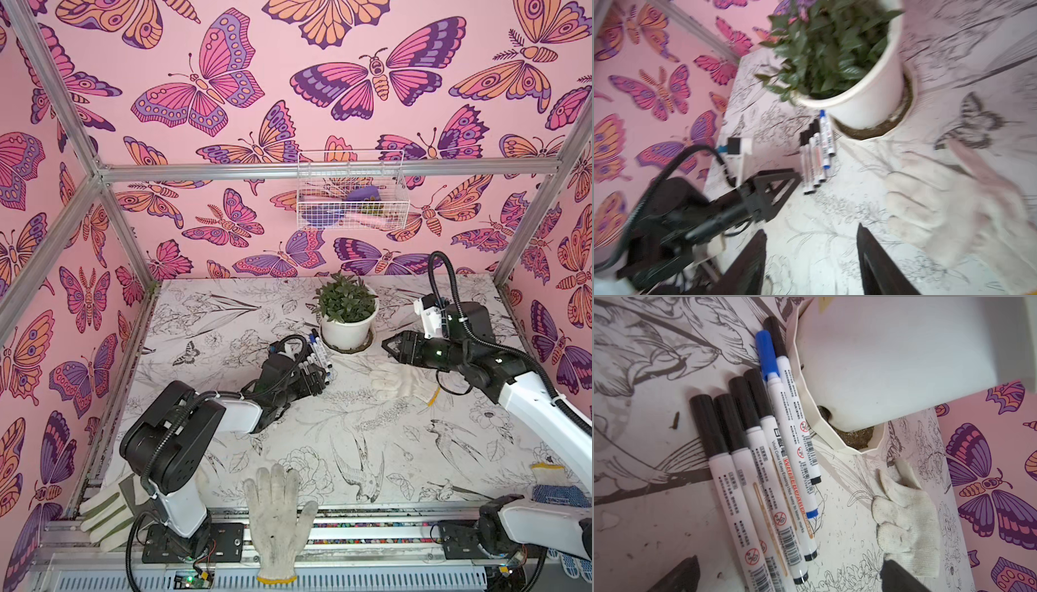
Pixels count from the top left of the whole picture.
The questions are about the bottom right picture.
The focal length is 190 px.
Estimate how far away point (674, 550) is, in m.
0.097
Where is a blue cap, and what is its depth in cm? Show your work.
Position in the image: (766, 355)
Edge pixels: (761, 330), (770, 373)
Span in the image = sqrt((770 - 761)^2 + (373 - 330)^2) = 44 px
Physical span ≈ 3.5 cm
Depth = focal length * physical span / span in the image = 190 * 3.5 / 44 = 15.1 cm
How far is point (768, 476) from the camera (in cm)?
12.7
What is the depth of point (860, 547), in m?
0.199
